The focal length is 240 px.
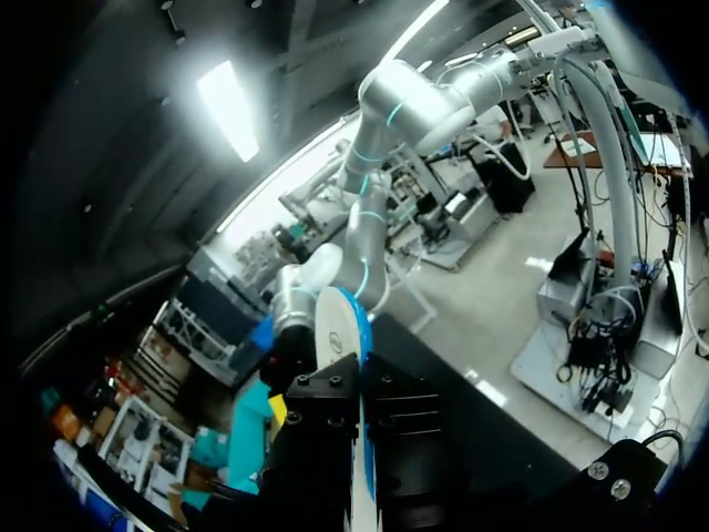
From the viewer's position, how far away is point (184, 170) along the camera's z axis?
2.28 m

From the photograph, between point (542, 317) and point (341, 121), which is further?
point (341, 121)

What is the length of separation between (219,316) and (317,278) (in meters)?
1.72

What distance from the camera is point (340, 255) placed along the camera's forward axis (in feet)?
1.44

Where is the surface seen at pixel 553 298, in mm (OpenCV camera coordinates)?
(816, 111, 743)

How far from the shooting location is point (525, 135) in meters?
2.55

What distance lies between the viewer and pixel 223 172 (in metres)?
3.31

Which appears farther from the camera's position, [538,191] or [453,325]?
[538,191]

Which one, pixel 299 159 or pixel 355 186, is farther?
pixel 299 159

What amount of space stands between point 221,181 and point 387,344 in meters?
4.38

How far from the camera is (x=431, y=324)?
1632 millimetres

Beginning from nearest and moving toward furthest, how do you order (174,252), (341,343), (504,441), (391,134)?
1. (341,343)
2. (504,441)
3. (391,134)
4. (174,252)

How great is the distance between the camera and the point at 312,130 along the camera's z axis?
3.84 m

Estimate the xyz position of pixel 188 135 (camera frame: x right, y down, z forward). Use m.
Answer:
(-1.972, -1.566, 1.787)

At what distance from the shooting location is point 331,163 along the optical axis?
1.28 meters

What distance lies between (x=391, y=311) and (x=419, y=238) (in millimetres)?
1012

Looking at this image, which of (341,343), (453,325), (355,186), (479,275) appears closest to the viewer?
(341,343)

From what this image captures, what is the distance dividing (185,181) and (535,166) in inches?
182.30

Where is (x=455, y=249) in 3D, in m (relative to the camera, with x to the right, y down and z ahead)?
(0.832, -0.198, 1.936)

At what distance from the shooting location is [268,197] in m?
4.28

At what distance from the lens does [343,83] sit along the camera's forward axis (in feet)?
10.93

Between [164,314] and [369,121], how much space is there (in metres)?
4.83

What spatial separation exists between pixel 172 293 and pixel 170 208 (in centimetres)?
216.9
